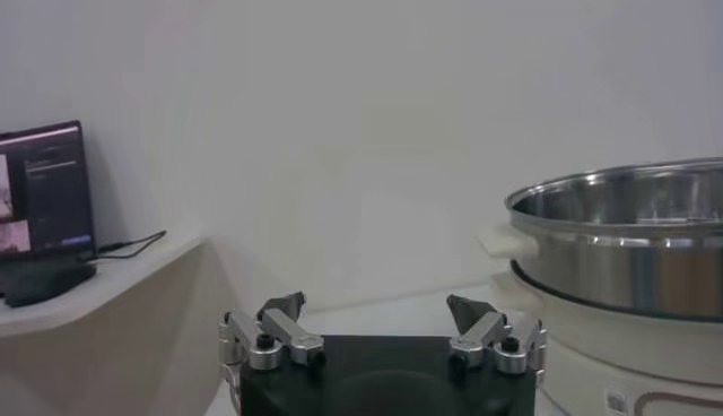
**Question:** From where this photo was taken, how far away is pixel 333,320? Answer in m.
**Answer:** 0.717 metres

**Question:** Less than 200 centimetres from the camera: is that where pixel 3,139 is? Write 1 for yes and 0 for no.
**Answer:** 1

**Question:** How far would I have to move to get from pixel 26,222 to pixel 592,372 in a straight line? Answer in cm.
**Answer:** 93.9 centimetres

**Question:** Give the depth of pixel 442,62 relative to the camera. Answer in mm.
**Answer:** 672 millimetres

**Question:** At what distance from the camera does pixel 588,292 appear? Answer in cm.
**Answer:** 31.9 centimetres

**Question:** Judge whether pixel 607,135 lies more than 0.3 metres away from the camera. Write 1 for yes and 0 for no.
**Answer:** 1

